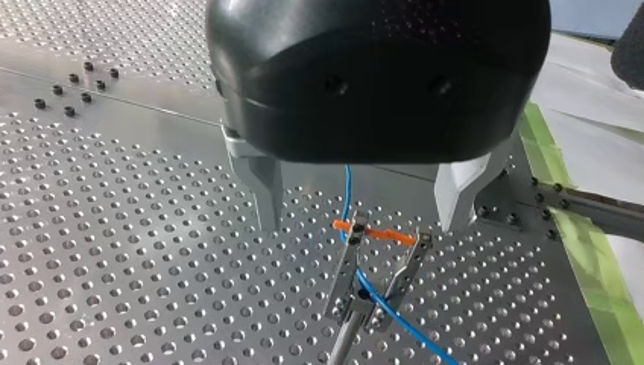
Question: Can you see the fork clip? True or false?
Answer: True.

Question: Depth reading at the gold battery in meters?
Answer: Can't see any gold battery.

